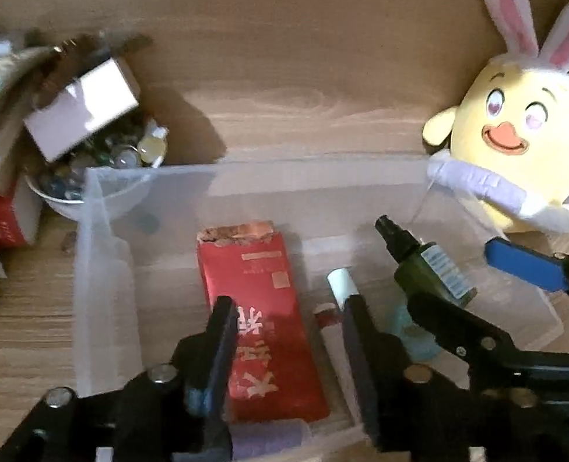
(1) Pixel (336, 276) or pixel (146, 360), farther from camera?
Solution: Of pixel (336, 276) and pixel (146, 360), the one farther from the camera is pixel (336, 276).
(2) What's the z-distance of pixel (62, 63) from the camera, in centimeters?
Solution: The distance from the camera to pixel (62, 63) is 16.1 cm.
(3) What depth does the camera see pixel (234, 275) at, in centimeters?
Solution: Along the camera's viewing axis, pixel (234, 275) is 21.3 cm out.
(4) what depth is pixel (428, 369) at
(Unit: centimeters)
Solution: In camera coordinates, pixel (428, 369) has a depth of 7.8 cm.
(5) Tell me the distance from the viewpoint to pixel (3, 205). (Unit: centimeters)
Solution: From the lens, pixel (3, 205) is about 17.7 cm away.
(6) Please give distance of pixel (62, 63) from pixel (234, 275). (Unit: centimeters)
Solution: The direct distance between pixel (62, 63) and pixel (234, 275) works out to 16.5 cm.
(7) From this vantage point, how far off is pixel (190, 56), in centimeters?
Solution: Looking through the camera, pixel (190, 56) is about 25.1 cm away.
